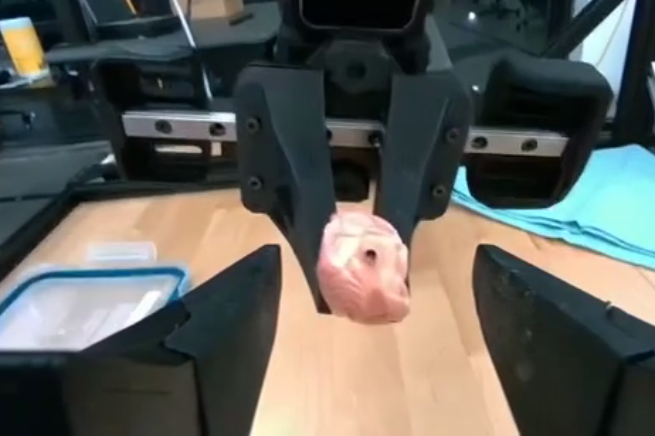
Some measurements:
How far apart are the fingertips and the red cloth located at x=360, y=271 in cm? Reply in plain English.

The red cloth located at x=360, y=271 is 0.6 cm away.

